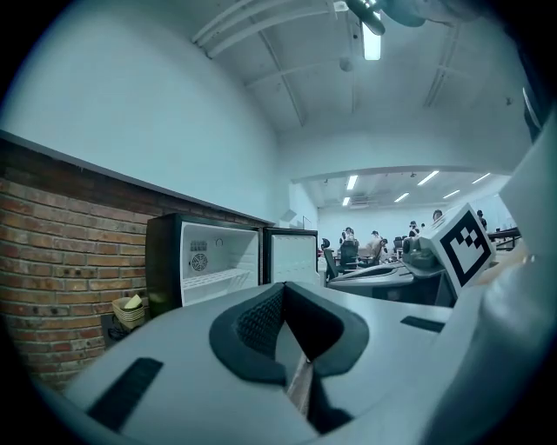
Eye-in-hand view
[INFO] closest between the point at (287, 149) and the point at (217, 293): the point at (217, 293)
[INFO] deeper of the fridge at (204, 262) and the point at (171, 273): the fridge at (204, 262)
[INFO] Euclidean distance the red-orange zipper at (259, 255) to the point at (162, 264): not visible
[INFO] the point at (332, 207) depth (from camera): 439.4 centimetres
